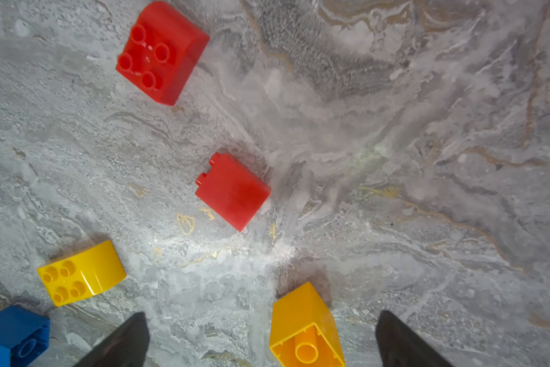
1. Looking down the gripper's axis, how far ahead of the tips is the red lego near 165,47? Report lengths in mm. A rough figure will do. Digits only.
87
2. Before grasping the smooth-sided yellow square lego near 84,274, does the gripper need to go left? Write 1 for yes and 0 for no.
1
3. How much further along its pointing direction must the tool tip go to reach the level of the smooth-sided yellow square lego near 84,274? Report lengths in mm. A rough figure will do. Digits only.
66
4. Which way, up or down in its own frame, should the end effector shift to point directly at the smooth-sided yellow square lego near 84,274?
down
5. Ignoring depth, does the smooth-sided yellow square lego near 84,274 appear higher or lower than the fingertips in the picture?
higher
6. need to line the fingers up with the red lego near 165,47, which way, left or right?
left
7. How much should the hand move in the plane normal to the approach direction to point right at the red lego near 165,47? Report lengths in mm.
left: 50, up: 97
